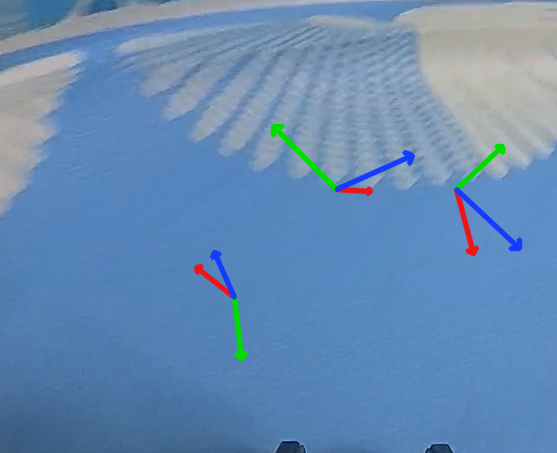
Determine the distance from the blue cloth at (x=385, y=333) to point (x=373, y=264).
0.030 m.
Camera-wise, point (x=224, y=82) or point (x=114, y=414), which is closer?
Point (x=114, y=414).
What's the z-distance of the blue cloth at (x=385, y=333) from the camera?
0.218 m.
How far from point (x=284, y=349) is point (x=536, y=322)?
0.095 m.
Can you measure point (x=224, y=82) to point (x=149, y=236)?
0.093 m.
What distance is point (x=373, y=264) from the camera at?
0.236 m.
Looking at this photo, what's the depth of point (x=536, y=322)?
0.219 m.
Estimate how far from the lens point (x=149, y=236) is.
0.246 m.
